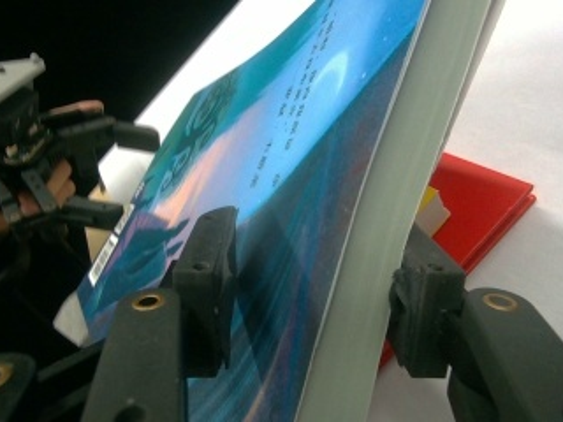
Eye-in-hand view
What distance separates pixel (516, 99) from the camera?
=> Approx. 181 millimeters.
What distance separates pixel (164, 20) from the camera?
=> Approx. 884 millimeters.
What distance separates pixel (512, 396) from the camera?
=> Approx. 50 millimeters.
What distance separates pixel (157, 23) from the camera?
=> Approx. 885 millimeters.
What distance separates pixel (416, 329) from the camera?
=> Approx. 73 millimeters.
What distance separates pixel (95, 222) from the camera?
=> Approx. 264 millimeters.
